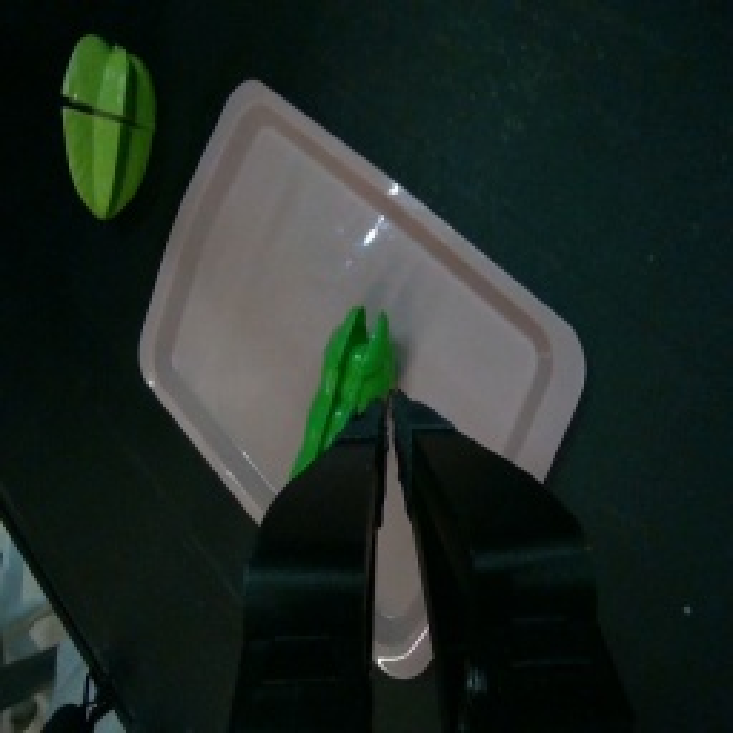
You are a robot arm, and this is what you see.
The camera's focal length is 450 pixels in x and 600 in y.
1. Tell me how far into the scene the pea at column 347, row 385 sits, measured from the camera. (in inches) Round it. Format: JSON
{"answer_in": 8}
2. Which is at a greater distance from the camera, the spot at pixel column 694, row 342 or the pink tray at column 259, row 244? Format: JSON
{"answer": "pink tray at column 259, row 244"}
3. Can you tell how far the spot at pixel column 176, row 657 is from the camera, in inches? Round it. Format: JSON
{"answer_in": 11}
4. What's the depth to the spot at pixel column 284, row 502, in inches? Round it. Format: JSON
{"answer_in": 3}
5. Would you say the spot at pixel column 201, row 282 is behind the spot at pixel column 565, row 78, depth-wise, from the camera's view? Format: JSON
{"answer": true}
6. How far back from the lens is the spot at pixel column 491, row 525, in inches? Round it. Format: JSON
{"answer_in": 3}
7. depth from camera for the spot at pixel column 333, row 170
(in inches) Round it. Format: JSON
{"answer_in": 9}
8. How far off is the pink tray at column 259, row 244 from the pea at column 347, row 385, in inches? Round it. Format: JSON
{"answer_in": 4}
